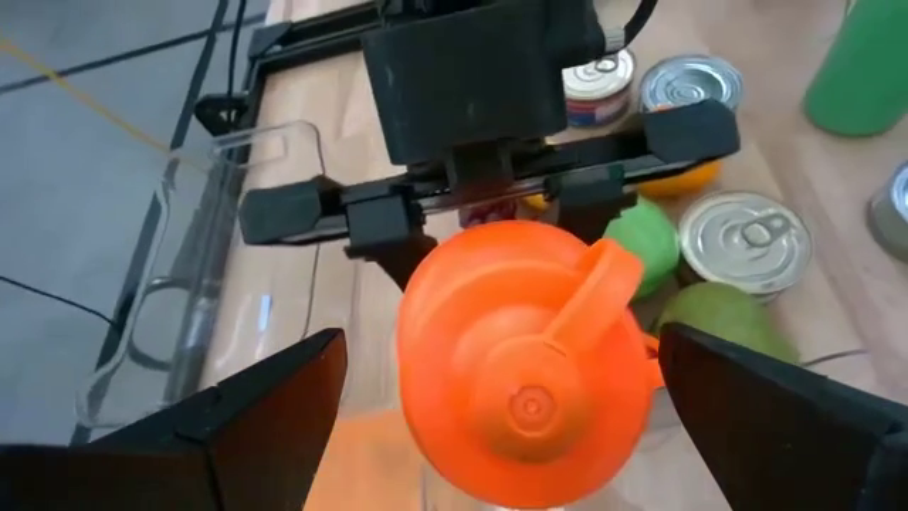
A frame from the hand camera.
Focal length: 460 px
Prompt: wrist view, how much up or down to line the jaws with the green bottle at (856, 100)?
Response: up 2.0 inches

Prompt: Fingertips to the tuna can at (742, 233): how far?
Response: 11.6 inches

Prompt: How far forward is the green bottle at (856, 100), measured from the fingertips along where the gripper points?
Response: 11.3 inches

Prompt: Does reaching the green bottle at (856, 100) mean moving the hand left or right?
Response: right

